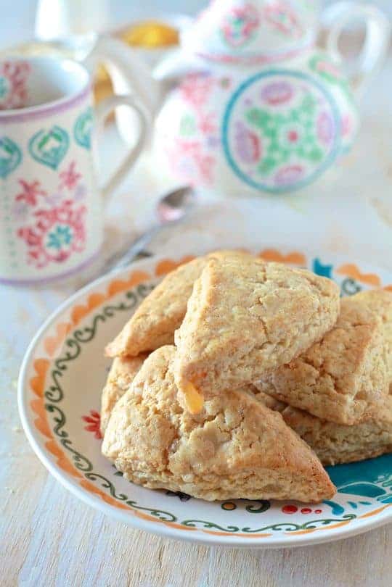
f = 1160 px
**How much length does the triangular scone located at 209,444 have? Report lengths in m. Leave out the unit.**
0.094

**how wide would u say the mug handle located at 135,149 is
Report lengths in m. Leave out the unit.**
0.027

**What is the Euclidean distance between the metal spoon located at 165,218 and the mug handle located at 135,149? Report lengths in m. Leave out the unit.**
0.045

